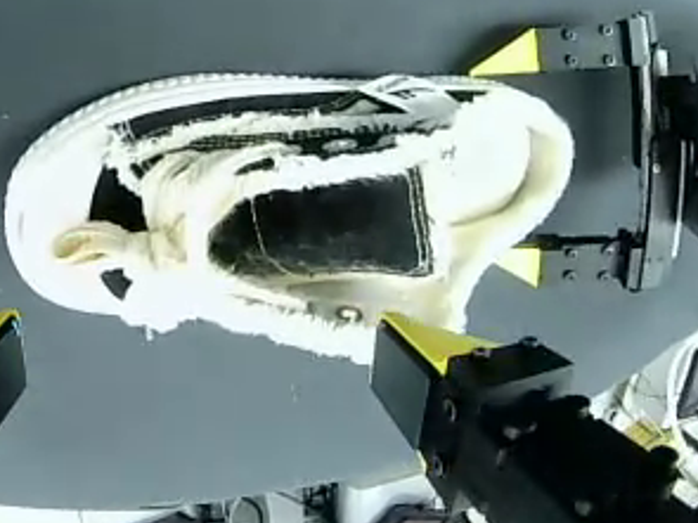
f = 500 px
- Is the shoe at [292, 214] at less than 0.2 meters from the camera?
- yes
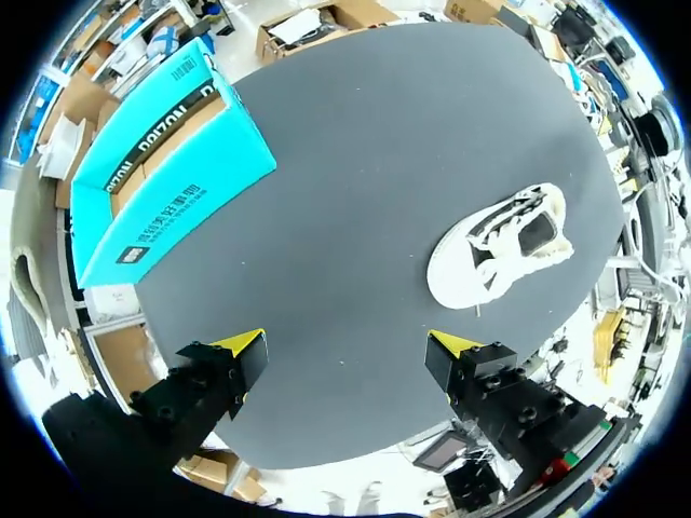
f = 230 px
- Is the shoe at [499, 243] at less than 0.4 meters from the camera?
- yes
